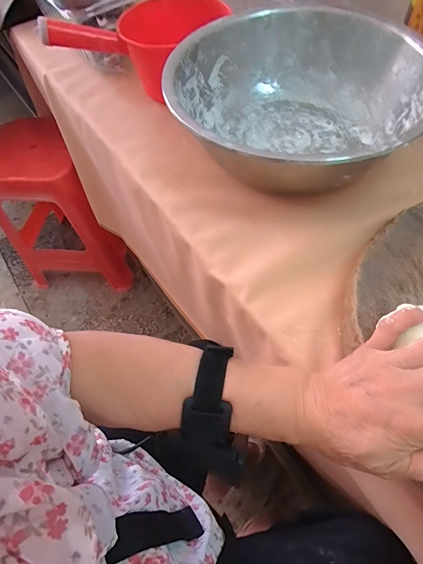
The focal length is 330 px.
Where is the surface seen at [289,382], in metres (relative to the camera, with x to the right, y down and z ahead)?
(0.059, 0.077, 0.250)

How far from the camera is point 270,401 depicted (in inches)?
9.38

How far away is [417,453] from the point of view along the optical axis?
20.3cm

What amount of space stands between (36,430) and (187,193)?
347mm

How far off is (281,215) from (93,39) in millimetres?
392

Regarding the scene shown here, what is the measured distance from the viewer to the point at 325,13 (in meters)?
0.494

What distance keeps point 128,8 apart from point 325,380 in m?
0.636

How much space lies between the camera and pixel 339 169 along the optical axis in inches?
14.72

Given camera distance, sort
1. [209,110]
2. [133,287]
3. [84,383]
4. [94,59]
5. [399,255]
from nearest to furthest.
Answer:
[84,383], [399,255], [209,110], [94,59], [133,287]

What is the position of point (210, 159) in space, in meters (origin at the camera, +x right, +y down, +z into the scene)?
(-0.001, -0.178, 0.489)

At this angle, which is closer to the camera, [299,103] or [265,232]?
[265,232]

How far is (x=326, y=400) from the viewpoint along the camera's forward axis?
0.772 feet

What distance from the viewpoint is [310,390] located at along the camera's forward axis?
24.4cm

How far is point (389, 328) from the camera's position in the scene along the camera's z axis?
238mm

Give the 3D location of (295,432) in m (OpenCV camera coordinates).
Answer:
(0.060, 0.108, 0.234)

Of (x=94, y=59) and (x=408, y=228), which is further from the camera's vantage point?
(x=94, y=59)

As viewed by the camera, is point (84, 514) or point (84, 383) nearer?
point (84, 514)

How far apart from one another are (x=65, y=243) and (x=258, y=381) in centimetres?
131.9

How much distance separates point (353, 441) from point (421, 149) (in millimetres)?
413

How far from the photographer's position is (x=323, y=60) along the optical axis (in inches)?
21.14

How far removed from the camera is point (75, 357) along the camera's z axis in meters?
0.239

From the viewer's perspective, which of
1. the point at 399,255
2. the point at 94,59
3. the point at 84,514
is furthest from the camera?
the point at 94,59

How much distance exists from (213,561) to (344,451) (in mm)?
208
